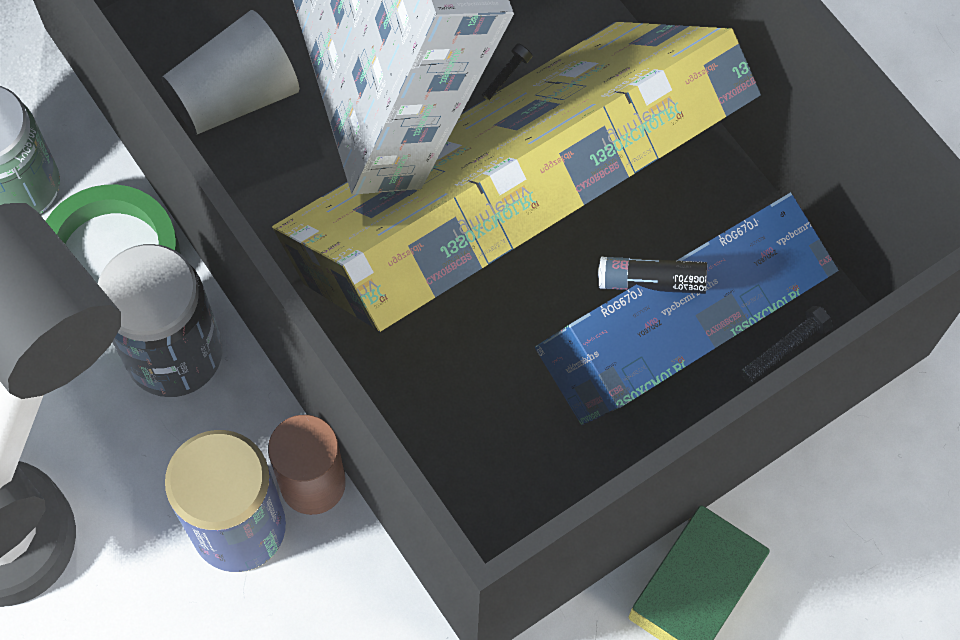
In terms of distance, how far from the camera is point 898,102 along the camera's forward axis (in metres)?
1.08

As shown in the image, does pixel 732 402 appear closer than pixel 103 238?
Yes

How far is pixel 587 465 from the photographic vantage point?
4.001ft

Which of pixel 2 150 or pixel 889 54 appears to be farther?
pixel 889 54

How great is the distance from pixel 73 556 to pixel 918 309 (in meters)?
0.59

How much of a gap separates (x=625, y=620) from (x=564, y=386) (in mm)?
168

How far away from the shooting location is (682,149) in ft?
4.31

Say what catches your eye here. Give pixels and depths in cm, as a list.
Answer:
- jar (162, 320): 112.8 cm
- sponge (699, 580): 115.5 cm

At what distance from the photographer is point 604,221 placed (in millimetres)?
1290

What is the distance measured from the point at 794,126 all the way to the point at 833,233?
0.09m

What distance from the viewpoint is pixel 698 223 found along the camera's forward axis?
4.234 ft

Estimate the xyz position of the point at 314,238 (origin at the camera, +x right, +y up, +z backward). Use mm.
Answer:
(-112, 55, -1170)

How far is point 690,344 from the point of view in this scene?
1129 millimetres

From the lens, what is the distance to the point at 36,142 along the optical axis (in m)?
1.22

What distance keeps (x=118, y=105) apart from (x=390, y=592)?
38.8 centimetres

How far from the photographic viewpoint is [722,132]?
1319 millimetres

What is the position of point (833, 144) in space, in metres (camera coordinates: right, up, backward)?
(0.242, 0.120, -1.180)

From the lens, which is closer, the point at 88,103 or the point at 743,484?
the point at 743,484
